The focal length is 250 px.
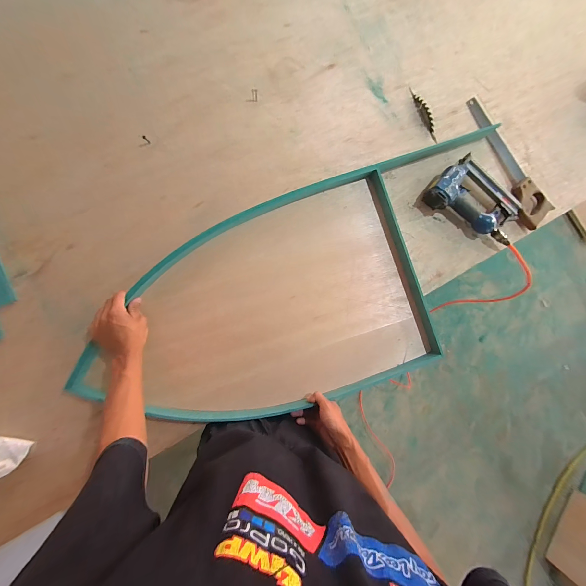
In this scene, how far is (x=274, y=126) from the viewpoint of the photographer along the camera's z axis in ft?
1.978

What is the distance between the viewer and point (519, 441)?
59.14 inches

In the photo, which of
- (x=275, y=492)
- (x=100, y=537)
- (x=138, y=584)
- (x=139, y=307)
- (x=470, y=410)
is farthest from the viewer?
(x=470, y=410)

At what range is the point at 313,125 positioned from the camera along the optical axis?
61.7cm

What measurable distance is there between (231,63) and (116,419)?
0.782m

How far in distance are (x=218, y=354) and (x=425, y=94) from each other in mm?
851

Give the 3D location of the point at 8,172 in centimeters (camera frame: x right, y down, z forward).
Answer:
(-61.2, -25.9, 53.1)

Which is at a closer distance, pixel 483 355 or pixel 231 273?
pixel 231 273

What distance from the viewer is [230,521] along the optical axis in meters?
0.215

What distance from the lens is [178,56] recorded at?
568mm

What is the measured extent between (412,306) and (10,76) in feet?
3.413

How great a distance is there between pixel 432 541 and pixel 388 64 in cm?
221.4

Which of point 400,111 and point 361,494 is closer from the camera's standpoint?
point 361,494

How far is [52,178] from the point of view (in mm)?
545

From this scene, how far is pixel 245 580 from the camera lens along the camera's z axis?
0.177m

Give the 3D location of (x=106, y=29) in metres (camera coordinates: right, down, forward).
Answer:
(-0.417, -0.589, 0.551)

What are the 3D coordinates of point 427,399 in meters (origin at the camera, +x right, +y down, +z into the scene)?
(0.810, 0.639, 1.481)

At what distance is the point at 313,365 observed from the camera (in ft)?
1.929

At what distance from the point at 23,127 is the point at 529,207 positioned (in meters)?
1.247

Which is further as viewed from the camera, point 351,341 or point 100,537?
point 351,341

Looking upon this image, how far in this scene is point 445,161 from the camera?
657 millimetres

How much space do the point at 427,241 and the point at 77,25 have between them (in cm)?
95.3

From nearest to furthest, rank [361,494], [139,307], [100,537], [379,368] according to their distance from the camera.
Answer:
[100,537]
[361,494]
[139,307]
[379,368]
